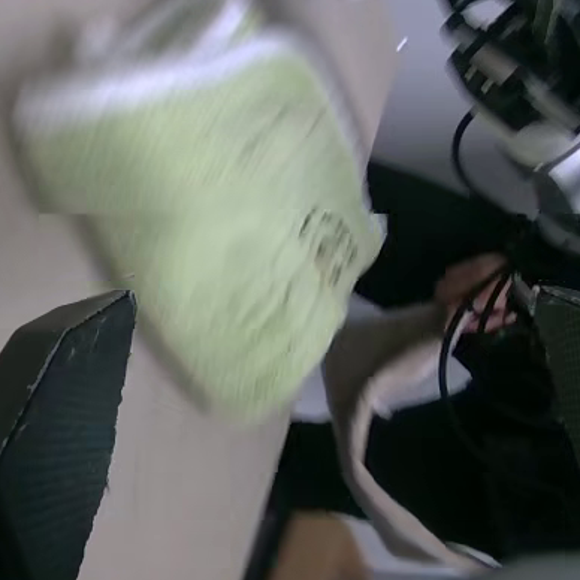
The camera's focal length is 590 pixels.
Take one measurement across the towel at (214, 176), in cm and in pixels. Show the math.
Actual size ≈ 13.6 cm
Opposite edges: (102, 32), (334, 330)
Size in pixels = √((334 - 102)² + (330 - 32)²) = 378 px
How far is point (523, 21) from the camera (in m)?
0.237
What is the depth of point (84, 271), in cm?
16.3
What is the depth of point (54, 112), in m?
0.153
